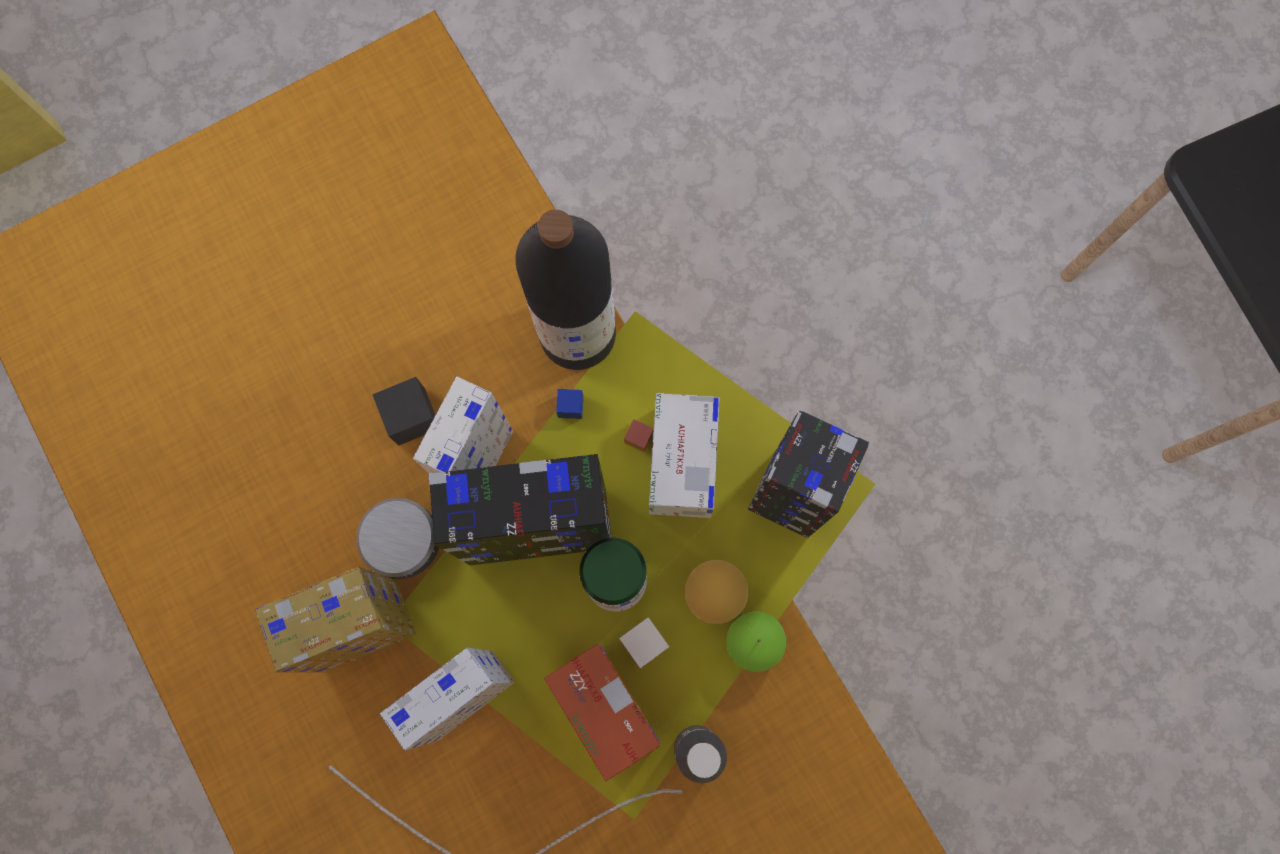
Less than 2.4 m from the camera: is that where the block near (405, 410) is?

yes

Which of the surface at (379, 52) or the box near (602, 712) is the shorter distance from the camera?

box near (602, 712)

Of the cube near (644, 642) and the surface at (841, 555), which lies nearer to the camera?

cube near (644, 642)

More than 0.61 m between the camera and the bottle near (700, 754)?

yes

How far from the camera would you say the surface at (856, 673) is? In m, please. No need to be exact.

1.94

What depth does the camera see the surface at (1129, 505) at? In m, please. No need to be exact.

2.00

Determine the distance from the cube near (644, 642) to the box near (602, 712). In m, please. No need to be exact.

0.09

